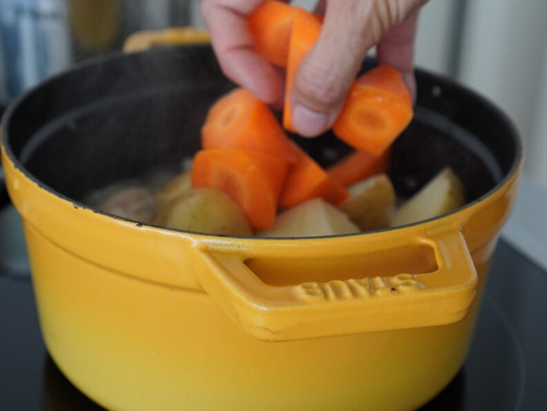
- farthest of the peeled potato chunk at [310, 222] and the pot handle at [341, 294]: The peeled potato chunk.
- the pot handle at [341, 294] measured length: 9.5 centimeters.
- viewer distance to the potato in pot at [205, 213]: 50.5 centimeters.
